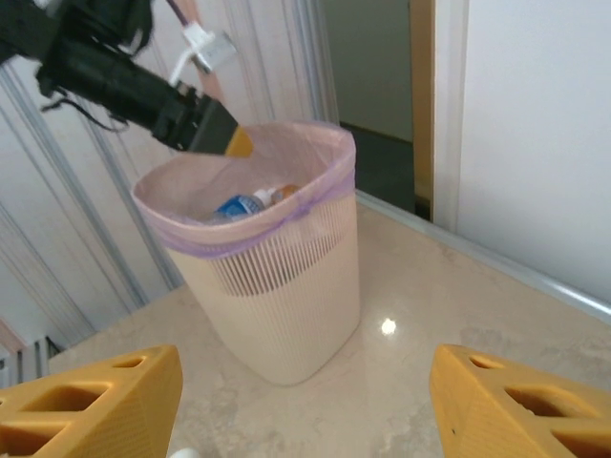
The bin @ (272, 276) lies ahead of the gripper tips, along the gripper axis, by 10.4 inches.
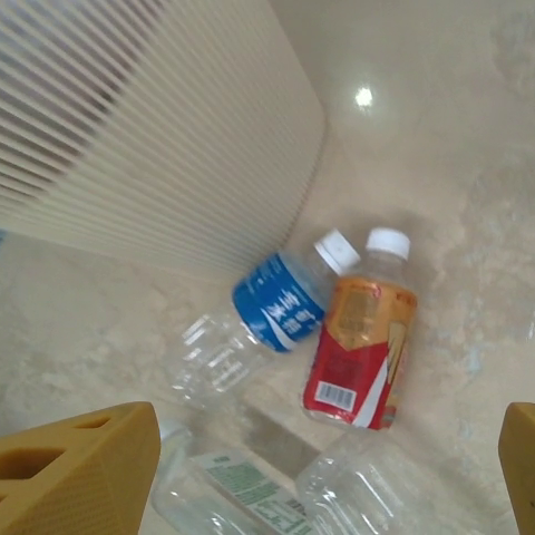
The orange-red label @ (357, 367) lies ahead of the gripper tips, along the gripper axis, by 5.5 inches.
